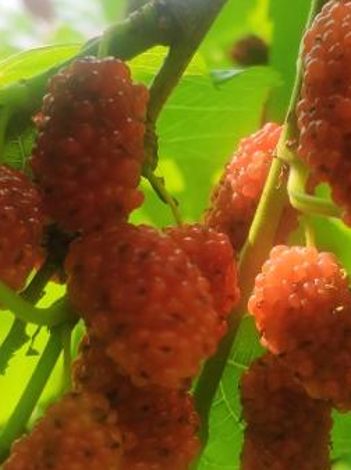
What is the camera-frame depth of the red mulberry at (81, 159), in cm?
12.2
